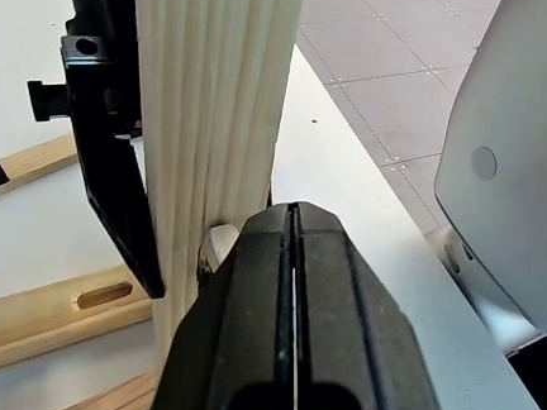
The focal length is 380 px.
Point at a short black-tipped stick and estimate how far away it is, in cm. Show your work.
Pixel: (36, 160)
Edges: (24, 150), (36, 178)
Span in the image = sqrt((36 - 24)^2 + (178 - 150)^2) = 30 px
Real span: about 2.2 cm
Distance from the camera = focal length * real span / span in the image = 380 * 2.2 / 30 = 27.9 cm
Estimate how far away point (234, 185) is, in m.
0.12
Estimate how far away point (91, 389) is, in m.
0.21
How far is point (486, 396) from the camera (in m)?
0.25
